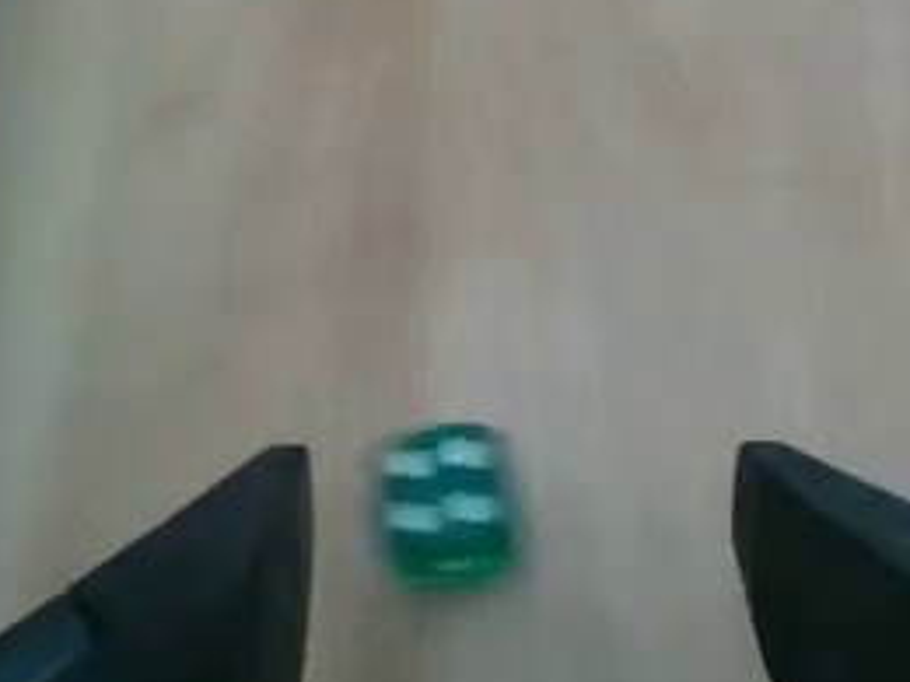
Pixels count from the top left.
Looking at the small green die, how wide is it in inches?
That'd be about 0.6 inches.

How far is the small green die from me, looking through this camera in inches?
The depth is 4.8 inches.

